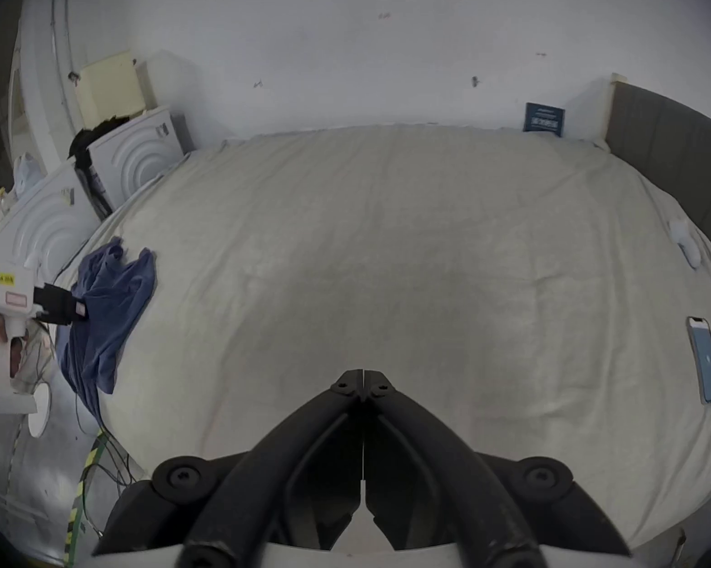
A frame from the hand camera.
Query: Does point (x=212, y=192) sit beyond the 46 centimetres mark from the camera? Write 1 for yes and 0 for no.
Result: 1
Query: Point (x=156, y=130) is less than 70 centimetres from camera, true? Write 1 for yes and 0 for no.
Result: 0
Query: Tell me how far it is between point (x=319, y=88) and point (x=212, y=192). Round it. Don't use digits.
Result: Seventy-one centimetres
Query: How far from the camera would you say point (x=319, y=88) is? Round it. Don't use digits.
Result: Ninety-one centimetres
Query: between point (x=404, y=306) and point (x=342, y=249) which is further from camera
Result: Point (x=342, y=249)
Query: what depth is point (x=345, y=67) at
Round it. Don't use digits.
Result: Eighty-one centimetres
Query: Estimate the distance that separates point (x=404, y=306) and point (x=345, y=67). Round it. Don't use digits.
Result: One hundred five centimetres
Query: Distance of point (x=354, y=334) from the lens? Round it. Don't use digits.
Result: Twenty-eight centimetres
